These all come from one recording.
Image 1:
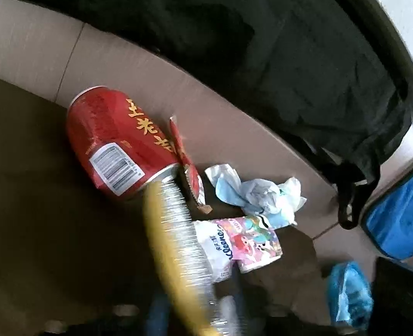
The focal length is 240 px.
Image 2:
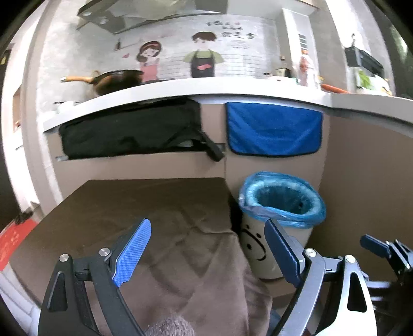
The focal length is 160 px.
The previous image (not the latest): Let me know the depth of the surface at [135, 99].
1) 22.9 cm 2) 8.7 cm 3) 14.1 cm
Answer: 1) 22.9 cm
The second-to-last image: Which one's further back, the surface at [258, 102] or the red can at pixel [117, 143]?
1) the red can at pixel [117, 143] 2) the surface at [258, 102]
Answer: 2) the surface at [258, 102]
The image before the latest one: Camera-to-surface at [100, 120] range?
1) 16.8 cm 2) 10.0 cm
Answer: 1) 16.8 cm
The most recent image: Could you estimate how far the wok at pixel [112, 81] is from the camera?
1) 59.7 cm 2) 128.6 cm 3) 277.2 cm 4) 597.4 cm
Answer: 1) 59.7 cm
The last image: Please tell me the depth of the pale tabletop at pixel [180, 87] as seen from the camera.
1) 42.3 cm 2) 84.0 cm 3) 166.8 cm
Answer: 1) 42.3 cm
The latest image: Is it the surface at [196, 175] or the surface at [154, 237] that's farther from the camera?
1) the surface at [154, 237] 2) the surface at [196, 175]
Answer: 2) the surface at [196, 175]
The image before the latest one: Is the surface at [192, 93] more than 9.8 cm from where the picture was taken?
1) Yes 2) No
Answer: 1) Yes
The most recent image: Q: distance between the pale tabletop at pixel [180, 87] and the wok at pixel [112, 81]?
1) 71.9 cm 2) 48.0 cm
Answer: 2) 48.0 cm
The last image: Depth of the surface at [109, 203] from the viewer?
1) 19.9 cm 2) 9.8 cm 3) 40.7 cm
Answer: 3) 40.7 cm
